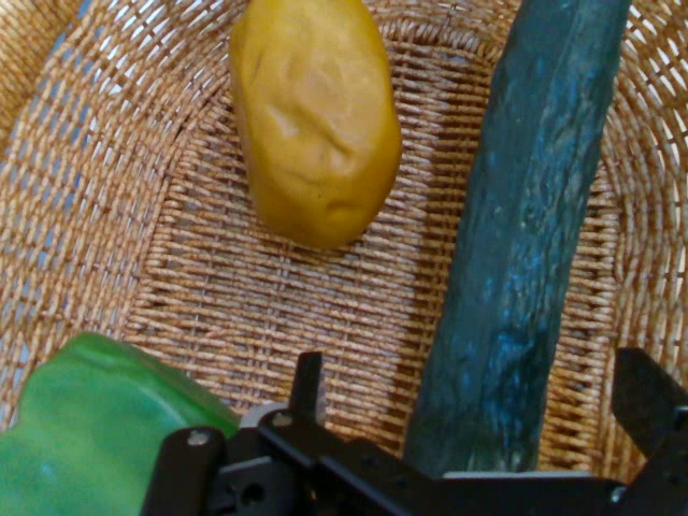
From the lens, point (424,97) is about 0.26 meters away.
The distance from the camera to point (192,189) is 0.26 meters.
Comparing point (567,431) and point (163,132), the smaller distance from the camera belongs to point (567,431).
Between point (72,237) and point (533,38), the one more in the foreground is point (533,38).
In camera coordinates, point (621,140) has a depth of 0.24 meters.
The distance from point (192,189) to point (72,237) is 0.05 meters.
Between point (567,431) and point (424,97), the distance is 0.13 meters.
